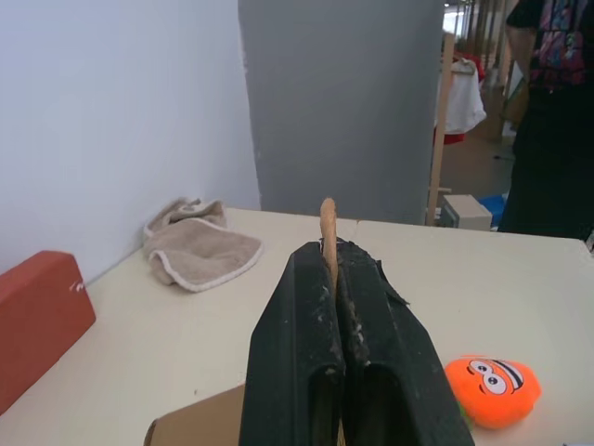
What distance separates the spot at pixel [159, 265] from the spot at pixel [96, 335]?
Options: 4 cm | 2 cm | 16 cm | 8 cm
16 cm
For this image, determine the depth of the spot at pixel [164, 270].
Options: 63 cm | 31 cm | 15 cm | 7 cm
63 cm
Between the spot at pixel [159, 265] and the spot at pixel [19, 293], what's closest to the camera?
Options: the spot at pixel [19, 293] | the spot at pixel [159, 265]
the spot at pixel [19, 293]
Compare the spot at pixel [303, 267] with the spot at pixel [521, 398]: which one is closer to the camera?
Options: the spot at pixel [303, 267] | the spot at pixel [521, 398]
the spot at pixel [303, 267]
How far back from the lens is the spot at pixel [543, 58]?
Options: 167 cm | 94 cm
94 cm
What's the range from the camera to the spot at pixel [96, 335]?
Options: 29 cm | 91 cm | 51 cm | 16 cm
51 cm
